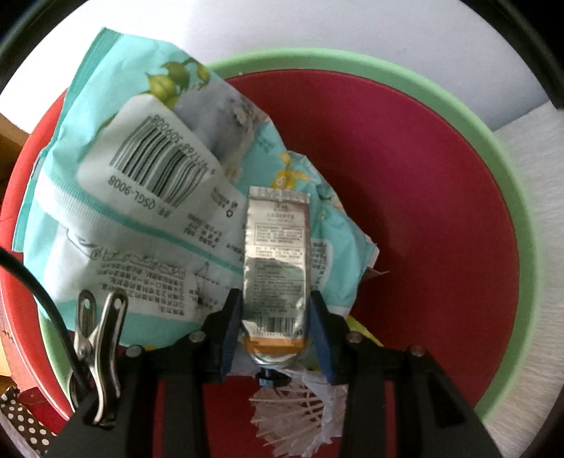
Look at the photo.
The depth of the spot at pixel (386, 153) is 11 cm.
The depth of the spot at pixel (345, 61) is 7 cm.
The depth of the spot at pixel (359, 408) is 4 cm.
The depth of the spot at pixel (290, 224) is 13 cm.
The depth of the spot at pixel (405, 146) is 10 cm.
